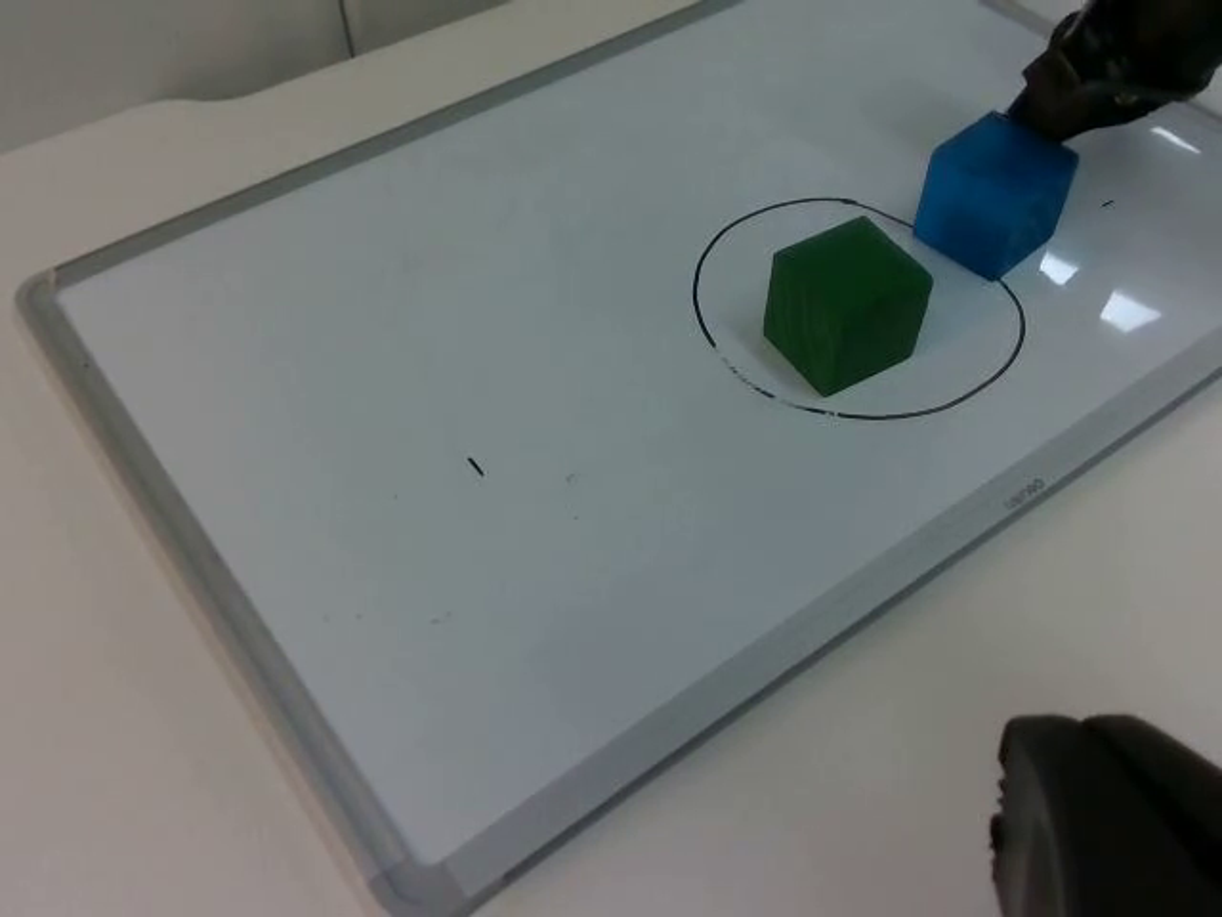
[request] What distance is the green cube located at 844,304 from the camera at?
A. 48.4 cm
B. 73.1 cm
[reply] A.
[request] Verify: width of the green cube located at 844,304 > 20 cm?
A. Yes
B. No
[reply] B.
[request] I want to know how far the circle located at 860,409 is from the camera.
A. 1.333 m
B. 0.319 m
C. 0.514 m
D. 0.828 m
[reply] C.
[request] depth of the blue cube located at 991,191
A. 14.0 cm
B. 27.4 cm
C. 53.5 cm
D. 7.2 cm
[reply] C.
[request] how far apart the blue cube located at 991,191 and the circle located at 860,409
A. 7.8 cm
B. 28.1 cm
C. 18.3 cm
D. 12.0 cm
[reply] D.
